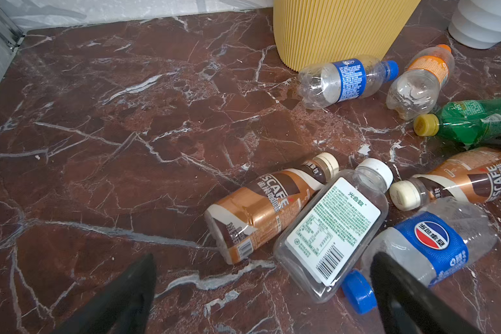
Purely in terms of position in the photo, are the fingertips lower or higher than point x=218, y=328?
higher

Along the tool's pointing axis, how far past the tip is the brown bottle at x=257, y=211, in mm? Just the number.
96

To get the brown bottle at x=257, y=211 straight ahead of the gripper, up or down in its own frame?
down

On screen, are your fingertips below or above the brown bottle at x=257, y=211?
below

